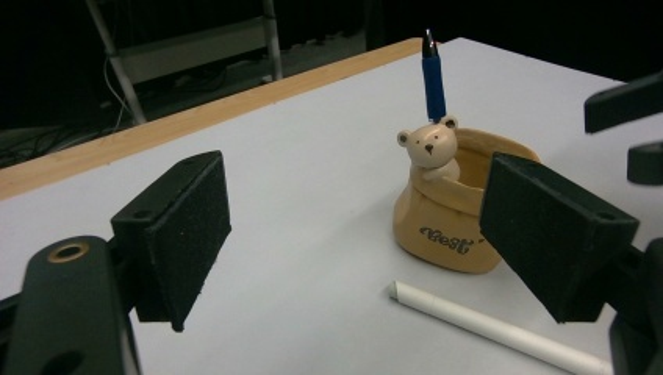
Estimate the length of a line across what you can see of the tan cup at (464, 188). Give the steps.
Actual size ≈ 9.7 cm
Edge pixels: (436, 263), (485, 133)
Size in the image = sqrt((485 - 436)^2 + (263 - 133)^2) = 139 px
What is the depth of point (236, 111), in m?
0.465
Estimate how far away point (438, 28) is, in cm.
118.9
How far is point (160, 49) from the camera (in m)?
1.505
